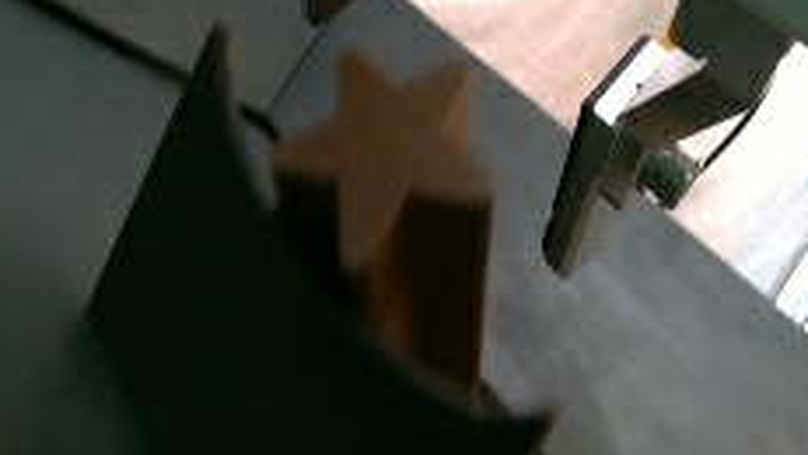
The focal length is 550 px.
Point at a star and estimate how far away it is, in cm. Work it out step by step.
Location: (393, 183)
Edge pixels: (287, 210), (486, 226)
Span in pixels = √((486 - 287)² + (226 - 210)²) = 200 px
Real span ≈ 4.7 cm
Depth = focal length × real span / span in pixels = 550 × 4.7 / 200 = 12.9 cm
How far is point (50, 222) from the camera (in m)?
0.18
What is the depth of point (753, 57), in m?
0.09
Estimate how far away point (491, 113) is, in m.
0.47
